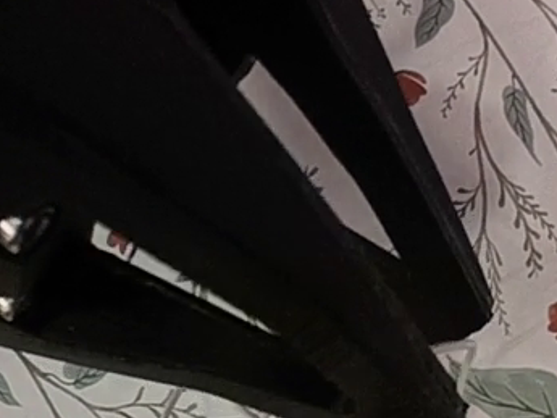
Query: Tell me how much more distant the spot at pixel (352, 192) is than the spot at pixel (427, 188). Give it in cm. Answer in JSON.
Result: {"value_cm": 6.9}
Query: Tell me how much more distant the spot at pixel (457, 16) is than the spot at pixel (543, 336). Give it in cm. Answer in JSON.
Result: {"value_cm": 2.6}
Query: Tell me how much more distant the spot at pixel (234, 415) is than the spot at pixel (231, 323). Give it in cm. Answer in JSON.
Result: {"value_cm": 6.2}
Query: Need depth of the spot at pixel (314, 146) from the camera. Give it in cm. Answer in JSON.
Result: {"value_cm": 15.6}
